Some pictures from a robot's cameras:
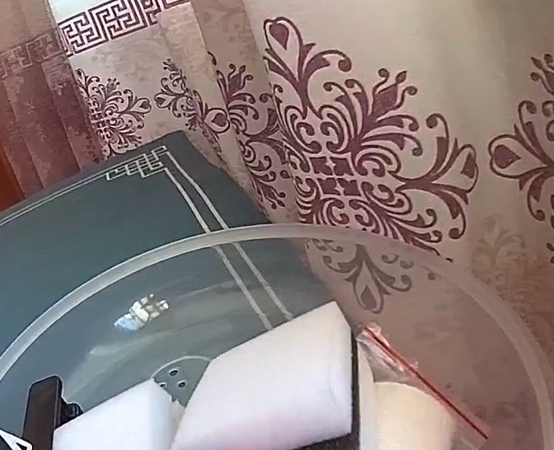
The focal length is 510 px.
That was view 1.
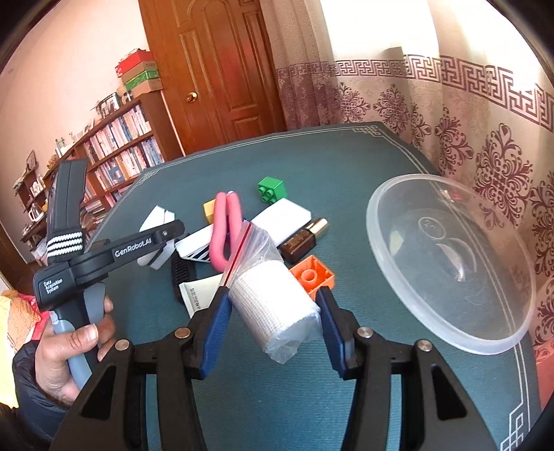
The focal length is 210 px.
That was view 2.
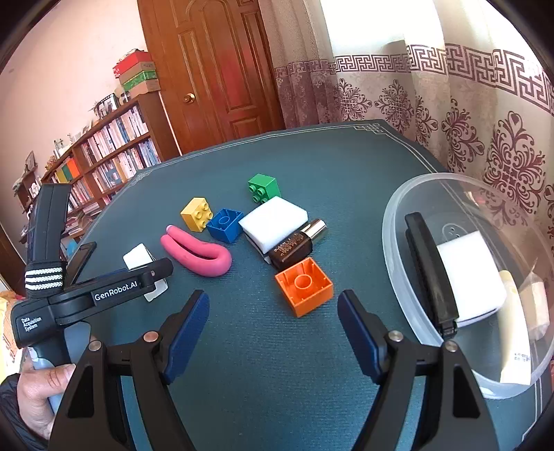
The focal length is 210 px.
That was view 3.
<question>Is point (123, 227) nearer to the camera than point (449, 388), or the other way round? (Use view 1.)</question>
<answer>Point (449, 388)</answer>
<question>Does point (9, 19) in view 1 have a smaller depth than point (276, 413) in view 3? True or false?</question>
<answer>False</answer>
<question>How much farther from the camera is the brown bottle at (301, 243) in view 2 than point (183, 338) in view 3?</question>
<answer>0.134 meters</answer>
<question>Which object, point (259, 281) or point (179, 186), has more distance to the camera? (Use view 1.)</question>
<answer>Point (179, 186)</answer>
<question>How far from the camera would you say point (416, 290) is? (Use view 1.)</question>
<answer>0.217 meters</answer>
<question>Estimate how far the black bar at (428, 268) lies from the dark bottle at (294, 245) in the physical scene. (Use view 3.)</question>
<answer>0.110 meters</answer>
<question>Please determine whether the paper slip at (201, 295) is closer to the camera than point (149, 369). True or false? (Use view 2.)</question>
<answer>False</answer>
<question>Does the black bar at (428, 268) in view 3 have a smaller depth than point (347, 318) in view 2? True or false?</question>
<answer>False</answer>
